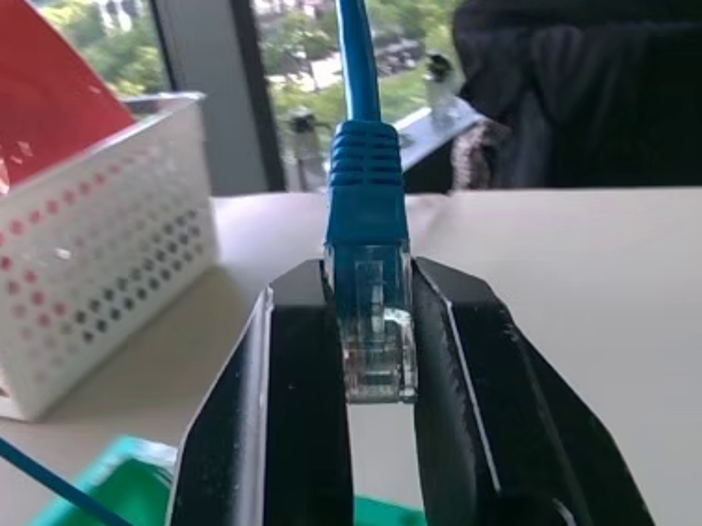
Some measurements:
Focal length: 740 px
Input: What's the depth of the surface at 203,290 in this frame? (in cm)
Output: The surface at 203,290 sits about 57.4 cm away.
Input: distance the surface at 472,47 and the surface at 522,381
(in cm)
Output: They're about 117.4 cm apart.
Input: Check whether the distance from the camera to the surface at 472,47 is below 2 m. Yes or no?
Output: yes
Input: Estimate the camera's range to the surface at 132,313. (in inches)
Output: It's about 20.5 in away.
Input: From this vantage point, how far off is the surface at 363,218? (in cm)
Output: The camera is 10.3 cm from the surface at 363,218.
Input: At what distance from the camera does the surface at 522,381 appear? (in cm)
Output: Looks like 7.1 cm.
